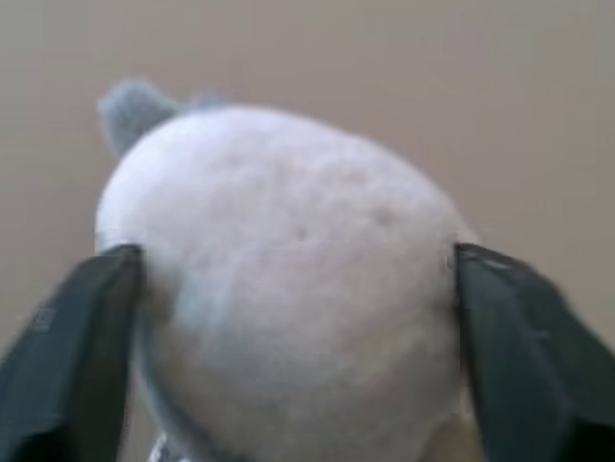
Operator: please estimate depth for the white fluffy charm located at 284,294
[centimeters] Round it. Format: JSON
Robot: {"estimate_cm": 12}
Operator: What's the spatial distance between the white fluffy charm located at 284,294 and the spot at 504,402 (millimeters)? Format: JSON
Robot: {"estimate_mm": 41}
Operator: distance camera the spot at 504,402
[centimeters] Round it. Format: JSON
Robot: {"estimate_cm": 10}
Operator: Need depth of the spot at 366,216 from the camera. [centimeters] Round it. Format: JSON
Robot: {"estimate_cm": 13}
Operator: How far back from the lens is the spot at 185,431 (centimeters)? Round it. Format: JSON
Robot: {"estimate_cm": 12}
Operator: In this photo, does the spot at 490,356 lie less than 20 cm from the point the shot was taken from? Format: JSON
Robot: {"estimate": true}
